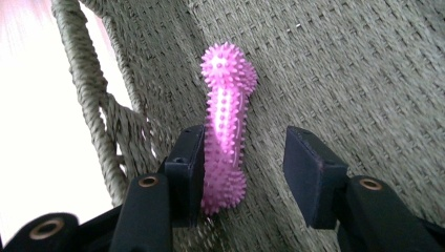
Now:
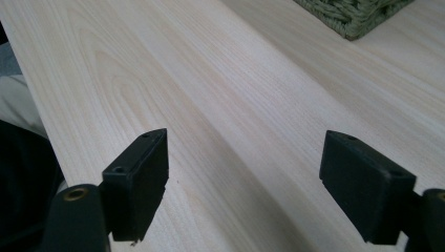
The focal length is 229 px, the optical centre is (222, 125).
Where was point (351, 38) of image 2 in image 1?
out of view
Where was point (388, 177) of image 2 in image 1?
on the gripper
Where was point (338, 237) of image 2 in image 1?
out of view
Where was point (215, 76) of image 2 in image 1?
out of view
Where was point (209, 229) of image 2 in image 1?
out of view
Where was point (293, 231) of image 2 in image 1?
out of view
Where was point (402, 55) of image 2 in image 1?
out of view
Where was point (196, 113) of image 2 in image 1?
out of view
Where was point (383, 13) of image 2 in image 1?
out of view
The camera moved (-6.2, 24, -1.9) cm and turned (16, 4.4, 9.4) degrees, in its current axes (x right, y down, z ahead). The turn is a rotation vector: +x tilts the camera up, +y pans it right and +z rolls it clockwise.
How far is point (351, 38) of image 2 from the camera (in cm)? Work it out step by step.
Match in image 1: out of view, so can't triangulate
Depth by eye ≈ 16.1 cm
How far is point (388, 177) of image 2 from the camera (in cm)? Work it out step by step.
Match in image 1: it moves with the camera, so can't triangulate
Depth by eye ≈ 6.3 cm
